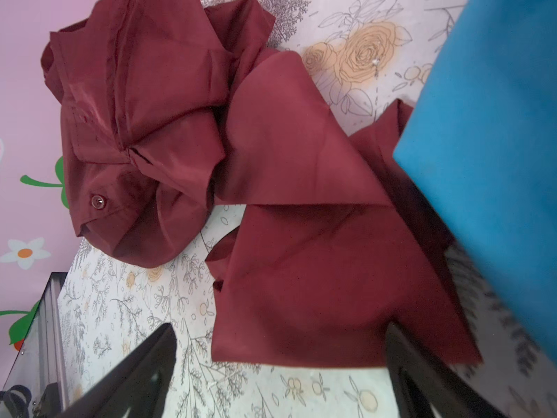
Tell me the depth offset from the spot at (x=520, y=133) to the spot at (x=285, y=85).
6.5 centimetres.

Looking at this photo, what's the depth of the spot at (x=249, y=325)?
12.4 centimetres.

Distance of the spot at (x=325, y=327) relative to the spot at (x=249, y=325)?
4.0 centimetres.

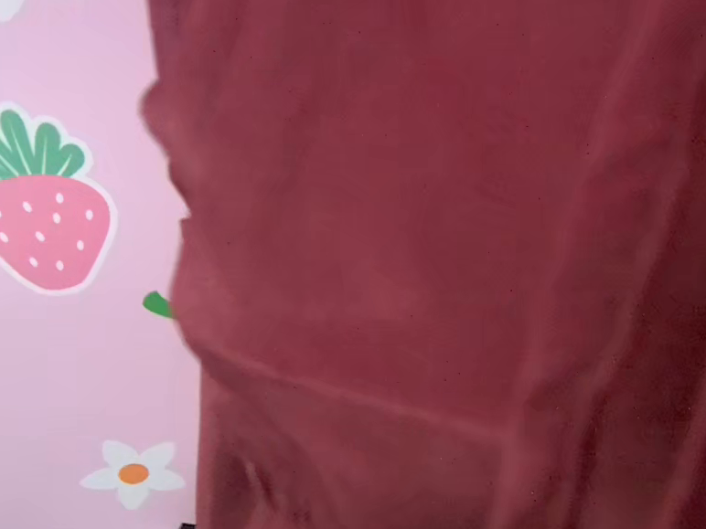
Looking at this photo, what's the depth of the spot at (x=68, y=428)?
45.7 centimetres.

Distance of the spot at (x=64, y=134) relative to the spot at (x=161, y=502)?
26.3 centimetres.

